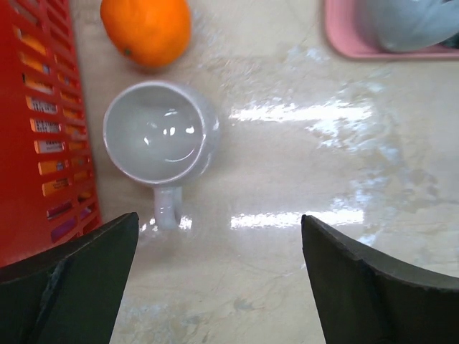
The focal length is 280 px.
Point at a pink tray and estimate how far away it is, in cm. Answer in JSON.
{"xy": [349, 34], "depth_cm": 28.7}
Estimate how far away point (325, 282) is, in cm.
11.0
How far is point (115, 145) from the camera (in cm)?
21.5
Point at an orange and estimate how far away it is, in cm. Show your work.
Position in the image: (148, 30)
Opposite edges: (107, 33), (191, 33)
Size in the image = 191 - 107 = 84 px
Real size ~ 7.0 cm
Distance = focal length * real size / size in the image = 280 * 7.0 / 84 = 23.3 cm
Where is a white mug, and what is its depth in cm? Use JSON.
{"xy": [161, 128], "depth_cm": 29.3}
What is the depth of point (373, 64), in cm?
29.4
